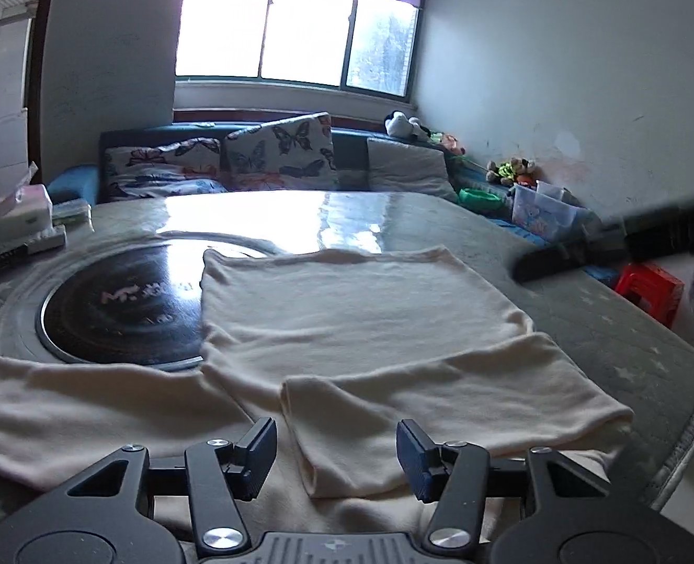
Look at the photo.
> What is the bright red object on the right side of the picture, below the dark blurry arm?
It is a red plastic stool.
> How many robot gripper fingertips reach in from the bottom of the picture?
Two fingertips.
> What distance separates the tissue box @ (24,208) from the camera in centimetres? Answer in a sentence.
I'd say 36.8 centimeters.
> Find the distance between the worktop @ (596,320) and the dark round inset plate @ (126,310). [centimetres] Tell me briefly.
50.1 centimeters
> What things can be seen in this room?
There is a table with a beige garment on it, a blue sofa with cushions, a window, some soft toys, a clear plastic bin and a black gripper.
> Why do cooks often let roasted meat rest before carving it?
Resting helps the meat hold on to its juices when it is cut.
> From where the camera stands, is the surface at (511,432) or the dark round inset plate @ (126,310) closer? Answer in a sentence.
I'd say the surface at (511,432).
